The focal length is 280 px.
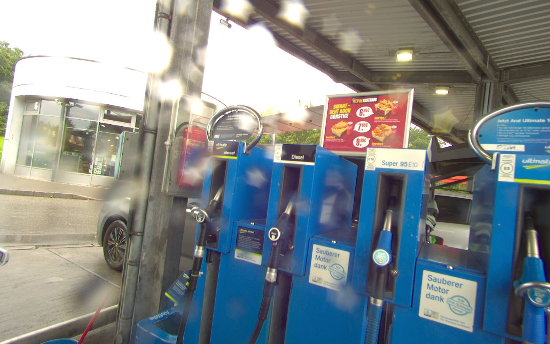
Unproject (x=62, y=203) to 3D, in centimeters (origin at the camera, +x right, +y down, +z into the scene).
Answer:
(-649, 93, 863)

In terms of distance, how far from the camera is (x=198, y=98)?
1.98 meters

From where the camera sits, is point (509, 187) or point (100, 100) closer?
point (509, 187)

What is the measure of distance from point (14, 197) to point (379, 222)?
10.6 meters

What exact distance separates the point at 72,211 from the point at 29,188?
10.8 feet

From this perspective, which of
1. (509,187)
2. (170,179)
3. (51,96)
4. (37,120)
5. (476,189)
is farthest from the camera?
(37,120)

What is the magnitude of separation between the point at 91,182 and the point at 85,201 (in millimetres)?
4148

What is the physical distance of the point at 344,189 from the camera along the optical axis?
4.84 feet

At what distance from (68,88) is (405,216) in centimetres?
1526

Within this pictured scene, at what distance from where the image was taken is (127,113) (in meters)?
13.5

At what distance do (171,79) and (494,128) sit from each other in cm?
816

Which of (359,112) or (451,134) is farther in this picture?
(451,134)

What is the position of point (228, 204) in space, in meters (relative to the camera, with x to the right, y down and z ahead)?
(-0.48, 0.33, 2.92)

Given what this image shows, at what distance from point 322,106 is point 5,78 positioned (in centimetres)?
4543

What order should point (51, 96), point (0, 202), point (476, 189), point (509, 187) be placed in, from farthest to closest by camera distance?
point (51, 96) > point (0, 202) > point (476, 189) > point (509, 187)

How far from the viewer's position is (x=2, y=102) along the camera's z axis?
32664 mm

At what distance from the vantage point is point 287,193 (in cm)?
175

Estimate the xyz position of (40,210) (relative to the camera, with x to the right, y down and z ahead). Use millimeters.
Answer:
(-5970, 932, 7207)

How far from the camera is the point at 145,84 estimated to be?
2.17m

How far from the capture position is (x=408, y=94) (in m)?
1.30

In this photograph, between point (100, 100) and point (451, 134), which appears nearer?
point (100, 100)

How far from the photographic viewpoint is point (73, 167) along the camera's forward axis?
530 inches

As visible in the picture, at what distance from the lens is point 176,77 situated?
6.67 ft
